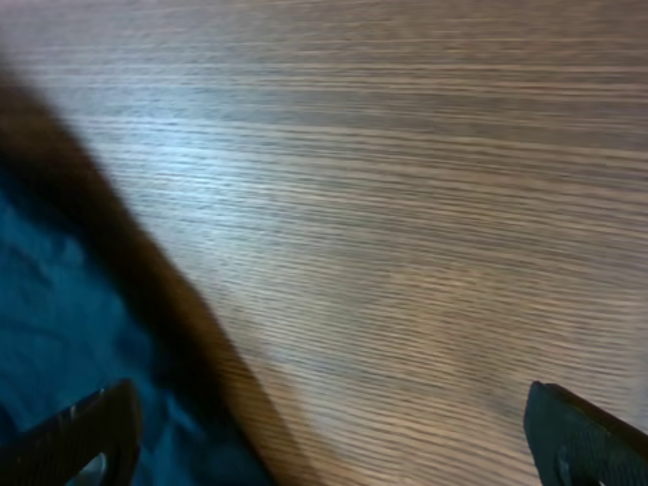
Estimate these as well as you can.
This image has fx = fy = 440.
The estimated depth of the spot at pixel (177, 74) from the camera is 19.5 cm.
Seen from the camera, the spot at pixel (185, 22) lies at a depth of 19.2 cm.
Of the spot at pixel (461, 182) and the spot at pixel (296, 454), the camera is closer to the spot at pixel (461, 182).
